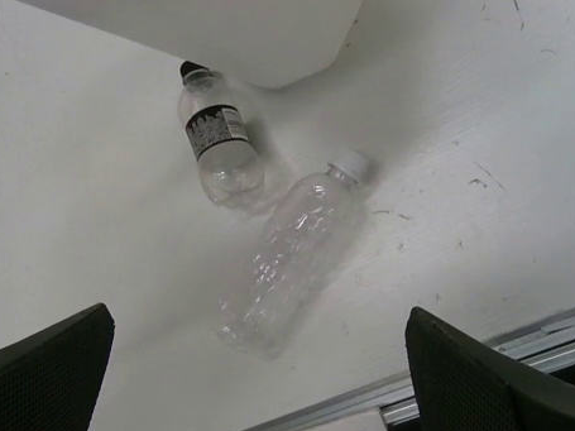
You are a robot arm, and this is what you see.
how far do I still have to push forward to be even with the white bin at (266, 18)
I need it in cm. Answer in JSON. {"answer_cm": 26.6}
